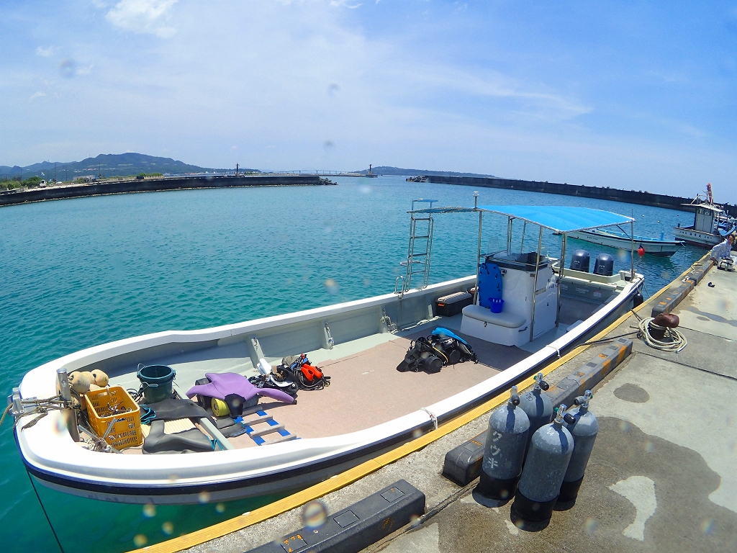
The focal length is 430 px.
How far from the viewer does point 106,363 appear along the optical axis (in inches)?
215

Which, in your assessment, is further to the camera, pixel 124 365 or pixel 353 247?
pixel 353 247

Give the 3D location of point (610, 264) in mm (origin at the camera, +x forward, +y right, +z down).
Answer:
(12469, 6987, -343)

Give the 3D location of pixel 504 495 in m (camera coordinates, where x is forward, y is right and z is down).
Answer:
(3.63, 1.15, 1.83)

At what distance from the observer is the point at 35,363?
9.84 m

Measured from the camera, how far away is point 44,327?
12078 mm

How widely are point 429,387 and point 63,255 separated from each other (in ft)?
74.4

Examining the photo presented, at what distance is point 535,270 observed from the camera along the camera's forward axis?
305 inches

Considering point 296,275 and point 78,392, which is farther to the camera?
point 296,275

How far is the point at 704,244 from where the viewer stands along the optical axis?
33188 millimetres

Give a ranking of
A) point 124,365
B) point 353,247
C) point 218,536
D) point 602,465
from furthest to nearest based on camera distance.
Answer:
point 353,247, point 124,365, point 602,465, point 218,536

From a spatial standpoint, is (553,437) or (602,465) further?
(602,465)

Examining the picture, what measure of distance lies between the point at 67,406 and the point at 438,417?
3.81 m

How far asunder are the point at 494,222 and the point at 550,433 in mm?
39406

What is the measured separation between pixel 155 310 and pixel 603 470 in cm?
1357

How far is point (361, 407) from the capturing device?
5777mm

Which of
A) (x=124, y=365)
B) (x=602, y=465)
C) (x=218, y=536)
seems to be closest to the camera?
(x=218, y=536)

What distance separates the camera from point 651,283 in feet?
74.7

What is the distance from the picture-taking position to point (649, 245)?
2995cm

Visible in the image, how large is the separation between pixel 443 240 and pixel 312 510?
88.9 ft

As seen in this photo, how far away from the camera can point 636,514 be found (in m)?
3.63

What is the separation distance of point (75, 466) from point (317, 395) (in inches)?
116

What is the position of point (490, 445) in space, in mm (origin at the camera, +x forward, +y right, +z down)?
(3518, 993, 1374)
